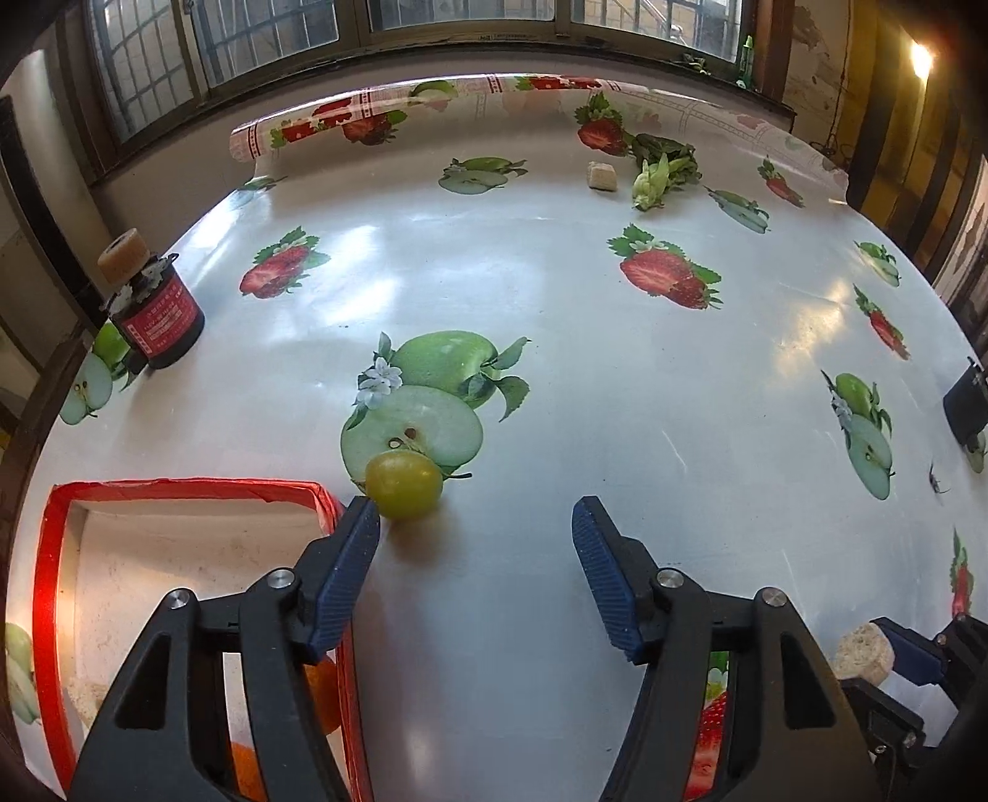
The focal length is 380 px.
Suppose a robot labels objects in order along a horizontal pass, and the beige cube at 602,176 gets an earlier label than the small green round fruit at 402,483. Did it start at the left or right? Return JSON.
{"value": "right"}
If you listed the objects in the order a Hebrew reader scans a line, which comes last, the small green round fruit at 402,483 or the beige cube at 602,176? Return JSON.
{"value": "the small green round fruit"}
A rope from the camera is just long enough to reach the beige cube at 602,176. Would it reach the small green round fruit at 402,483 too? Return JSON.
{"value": "yes"}
